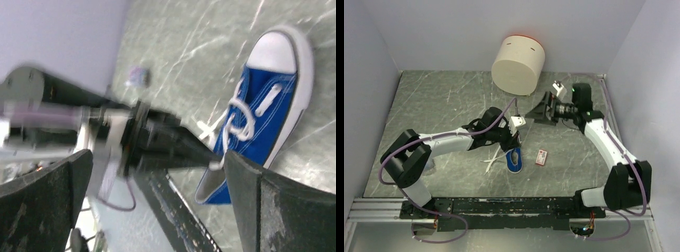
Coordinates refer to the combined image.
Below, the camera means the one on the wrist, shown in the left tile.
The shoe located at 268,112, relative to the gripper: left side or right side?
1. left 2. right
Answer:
2. right
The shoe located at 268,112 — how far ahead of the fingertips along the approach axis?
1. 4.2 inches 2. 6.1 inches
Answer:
1. 4.2 inches
